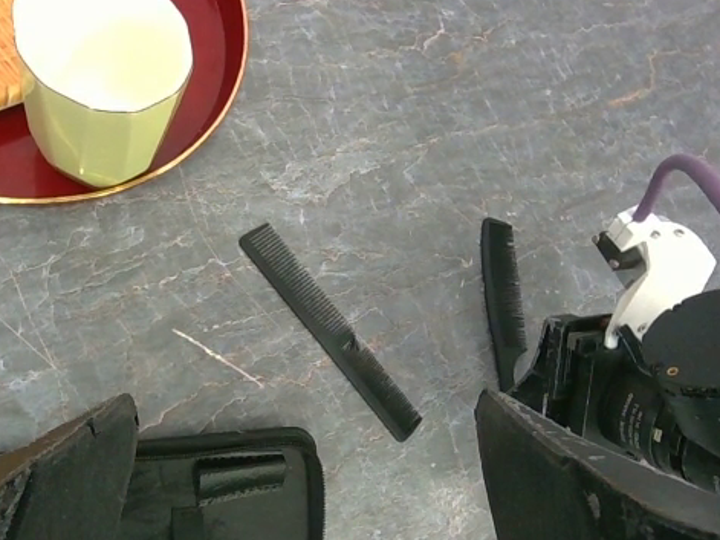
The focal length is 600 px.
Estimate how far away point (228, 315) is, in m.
0.403
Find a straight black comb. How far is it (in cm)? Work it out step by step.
Location: (262, 243)
Opposite edges: (251, 231), (414, 432)
Apparent size = sqrt((414 - 251)^2 + (432 - 231)^2) = 259 px
Physical size ≈ 18.4 cm
Depth = focal length * physical size / apparent size = 600 * 18.4 / 259 = 42.6 cm
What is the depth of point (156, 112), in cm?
30.1
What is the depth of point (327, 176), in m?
0.457
